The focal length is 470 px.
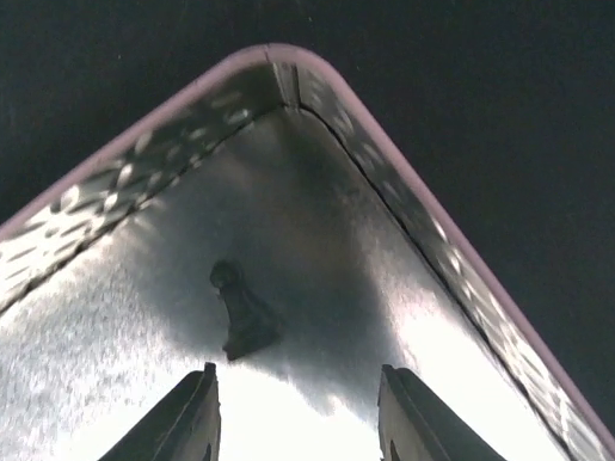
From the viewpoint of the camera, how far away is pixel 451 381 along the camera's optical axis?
123 mm

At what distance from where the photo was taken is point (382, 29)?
4.77 inches

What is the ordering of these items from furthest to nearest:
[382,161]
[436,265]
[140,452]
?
[436,265] → [382,161] → [140,452]

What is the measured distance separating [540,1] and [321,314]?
98 mm

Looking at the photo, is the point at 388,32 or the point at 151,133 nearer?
the point at 151,133

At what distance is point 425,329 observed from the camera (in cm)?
12.3

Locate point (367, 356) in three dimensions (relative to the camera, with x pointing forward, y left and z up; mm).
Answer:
(123, -16, -33)

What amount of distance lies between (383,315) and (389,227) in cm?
2.3

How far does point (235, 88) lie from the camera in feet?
0.274

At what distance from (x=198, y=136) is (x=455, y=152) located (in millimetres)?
66

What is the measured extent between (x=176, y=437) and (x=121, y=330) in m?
0.064

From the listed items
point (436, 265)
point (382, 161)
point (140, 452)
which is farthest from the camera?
point (436, 265)

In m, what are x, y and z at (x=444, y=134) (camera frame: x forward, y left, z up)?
(0.122, -0.035, 0.025)

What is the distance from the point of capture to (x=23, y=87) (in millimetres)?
122

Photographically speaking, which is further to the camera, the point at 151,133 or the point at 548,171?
the point at 548,171

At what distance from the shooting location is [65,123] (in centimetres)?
12.2

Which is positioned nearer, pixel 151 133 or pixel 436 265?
pixel 151 133

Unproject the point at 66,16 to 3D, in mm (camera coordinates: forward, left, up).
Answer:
(121, 64, 57)

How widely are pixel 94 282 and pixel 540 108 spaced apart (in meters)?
0.125

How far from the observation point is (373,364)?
0.123 m

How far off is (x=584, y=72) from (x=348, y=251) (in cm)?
7.6

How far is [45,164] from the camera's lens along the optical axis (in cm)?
12.3

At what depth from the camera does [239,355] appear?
0.124m
